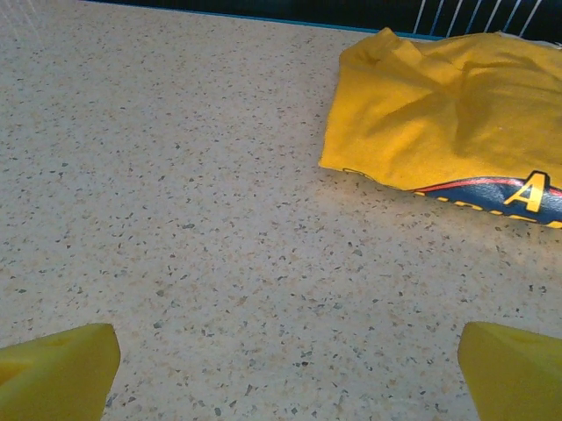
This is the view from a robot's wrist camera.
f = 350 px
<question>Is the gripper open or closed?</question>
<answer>The gripper is open, with its two fingers wide apart.</answer>
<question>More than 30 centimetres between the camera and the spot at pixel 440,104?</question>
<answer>Nope.</answer>
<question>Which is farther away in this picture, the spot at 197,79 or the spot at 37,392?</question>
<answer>The spot at 197,79.</answer>
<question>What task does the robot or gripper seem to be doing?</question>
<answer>It seems to be handling or about to pick up a piece of cloth lying on a speckled surface.</answer>
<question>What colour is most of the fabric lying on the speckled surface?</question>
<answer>Most of the fabric is a golden yellow.</answer>
